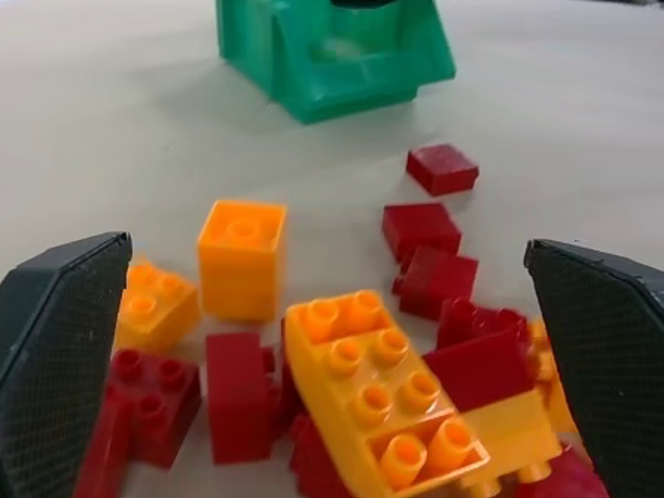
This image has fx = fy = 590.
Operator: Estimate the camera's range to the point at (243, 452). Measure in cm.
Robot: About 18.3 cm
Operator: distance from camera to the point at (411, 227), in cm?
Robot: About 26.6 cm
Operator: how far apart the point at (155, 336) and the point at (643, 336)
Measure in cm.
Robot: About 16.3 cm
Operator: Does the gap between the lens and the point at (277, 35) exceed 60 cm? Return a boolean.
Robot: False
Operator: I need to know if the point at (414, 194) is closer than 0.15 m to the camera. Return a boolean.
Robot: False
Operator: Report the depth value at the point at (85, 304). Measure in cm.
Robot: About 7.9 cm
